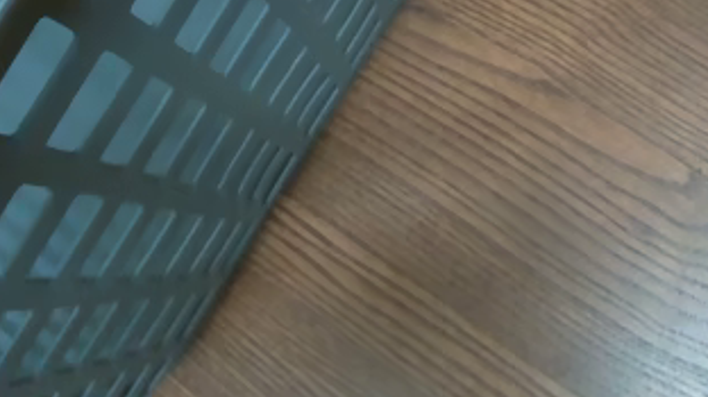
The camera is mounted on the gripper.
Please identify which of the spot at 98,275 and the spot at 500,175 is nearest the camera.
spot at 98,275
Please identify which of the spot at 182,273 and the spot at 450,184 is nearest the camera.
spot at 182,273
What's the straight distance from the spot at 500,175 over to the spot at 450,184 in m?
0.026
From the camera, how far is the spot at 287,309 in m?
0.387
Give the depth of the spot at 647,78 relative to the camera. In m, please.
0.357
How far back from the lens is the spot at 654,255 in m?
0.345
How far from the spot at 98,275 is the spot at 654,255 in m?
0.249
